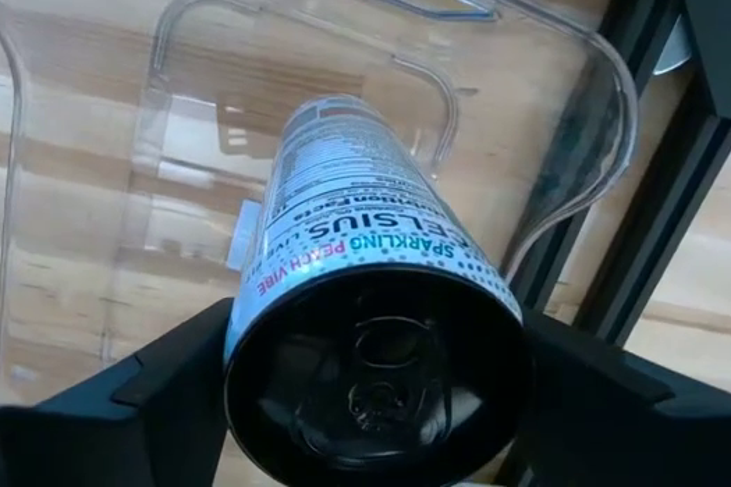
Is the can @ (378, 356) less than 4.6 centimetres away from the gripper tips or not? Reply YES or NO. YES.
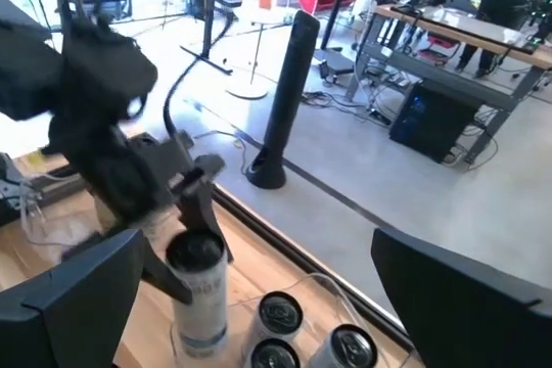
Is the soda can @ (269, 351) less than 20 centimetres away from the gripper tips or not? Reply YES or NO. NO.
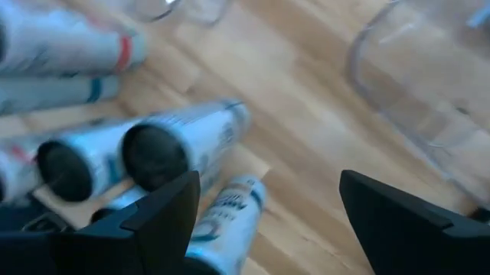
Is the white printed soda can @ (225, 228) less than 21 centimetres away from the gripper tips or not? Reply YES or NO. YES.
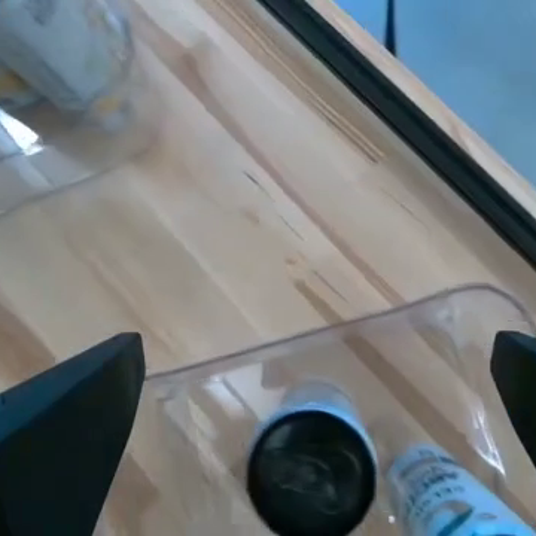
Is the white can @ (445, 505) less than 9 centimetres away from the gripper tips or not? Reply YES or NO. NO.
